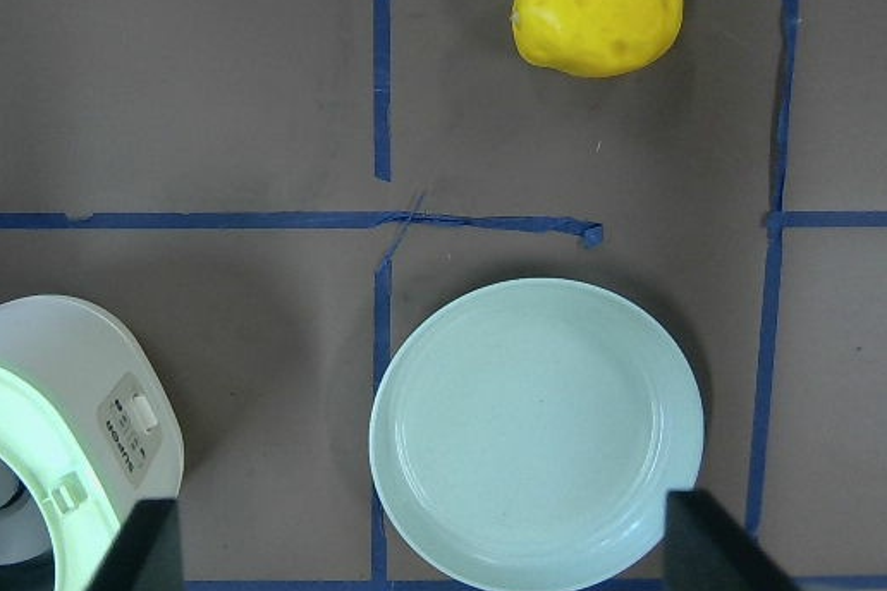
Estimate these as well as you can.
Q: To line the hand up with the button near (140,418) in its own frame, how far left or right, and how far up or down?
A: 5.0 in left, 2.6 in down
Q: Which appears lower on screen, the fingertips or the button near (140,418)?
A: the fingertips
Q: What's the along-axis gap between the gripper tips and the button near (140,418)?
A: 9.8 in
